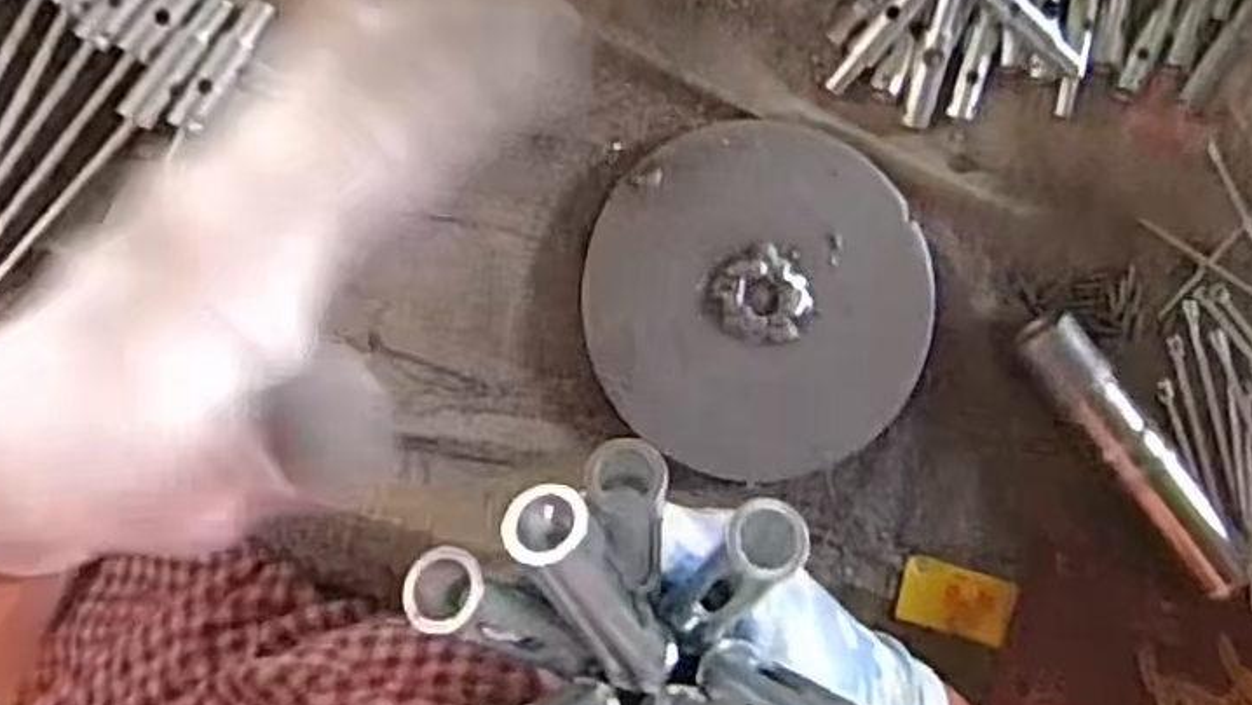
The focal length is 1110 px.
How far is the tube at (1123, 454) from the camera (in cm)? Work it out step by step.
Endpoints: (1031, 320), (1240, 593)
Real size ≈ 13.0 cm
Size in pixels = √((1240 - 1031)² + (593 - 320)²) = 344 px
Depth = focal length × real size / size in pixels = 1110 × 13.0 / 344 = 41.9 cm
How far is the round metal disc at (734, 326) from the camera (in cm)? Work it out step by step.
Endpoints: (757, 119), (757, 487)
Real size ≈ 13.4 cm
Size in pixels = 487 - 119 = 368 px
Depth = focal length × real size / size in pixels = 1110 × 13.4 / 368 = 40.4 cm
